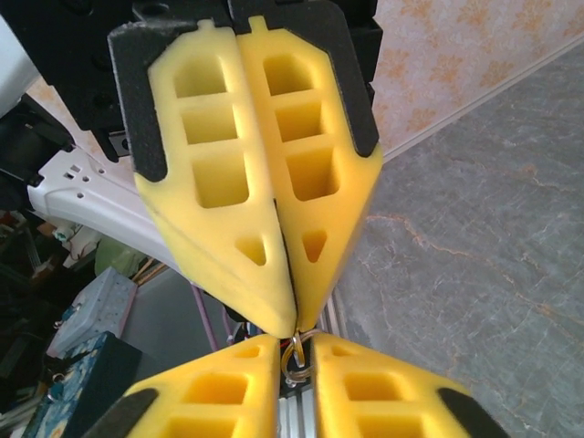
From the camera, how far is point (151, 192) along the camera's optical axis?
6.6 centimetres

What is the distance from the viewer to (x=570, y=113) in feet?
1.417

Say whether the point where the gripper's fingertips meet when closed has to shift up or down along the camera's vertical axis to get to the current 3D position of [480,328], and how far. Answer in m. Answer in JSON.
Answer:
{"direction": "down", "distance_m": 0.070}

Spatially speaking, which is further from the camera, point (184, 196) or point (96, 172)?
point (96, 172)

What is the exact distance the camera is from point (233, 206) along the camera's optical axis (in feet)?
0.219

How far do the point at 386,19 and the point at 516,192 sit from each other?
0.338 metres

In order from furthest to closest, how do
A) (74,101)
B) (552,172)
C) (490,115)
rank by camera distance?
(490,115), (552,172), (74,101)

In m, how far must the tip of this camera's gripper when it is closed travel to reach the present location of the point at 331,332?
0.351

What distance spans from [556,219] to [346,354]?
37.4 centimetres

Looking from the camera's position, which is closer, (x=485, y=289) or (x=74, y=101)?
(x=74, y=101)

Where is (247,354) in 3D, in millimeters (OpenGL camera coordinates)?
(-11, -31, -80)

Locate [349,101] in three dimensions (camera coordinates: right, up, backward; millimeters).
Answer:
(12, 25, -78)

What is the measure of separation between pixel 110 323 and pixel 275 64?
74.9 centimetres

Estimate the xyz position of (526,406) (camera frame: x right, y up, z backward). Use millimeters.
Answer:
(178, -147, -273)

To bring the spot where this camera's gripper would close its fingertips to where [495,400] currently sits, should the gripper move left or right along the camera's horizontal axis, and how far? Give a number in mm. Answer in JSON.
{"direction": "right", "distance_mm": 162}

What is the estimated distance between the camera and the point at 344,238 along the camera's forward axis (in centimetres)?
7.0

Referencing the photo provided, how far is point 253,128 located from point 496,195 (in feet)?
1.387

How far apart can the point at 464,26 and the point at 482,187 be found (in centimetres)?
30.3

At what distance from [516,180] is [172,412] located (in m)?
0.458

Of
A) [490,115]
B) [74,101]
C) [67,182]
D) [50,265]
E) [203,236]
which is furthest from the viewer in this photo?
[50,265]

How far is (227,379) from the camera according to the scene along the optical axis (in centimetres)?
7.1

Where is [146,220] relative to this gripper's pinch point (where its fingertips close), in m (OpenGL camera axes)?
(-0.150, 0.031, -0.263)

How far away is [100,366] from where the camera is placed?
1.813 ft

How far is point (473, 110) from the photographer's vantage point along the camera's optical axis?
0.545 meters

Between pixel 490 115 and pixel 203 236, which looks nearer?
pixel 203 236

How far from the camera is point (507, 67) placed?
609 millimetres

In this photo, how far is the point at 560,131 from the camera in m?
0.422
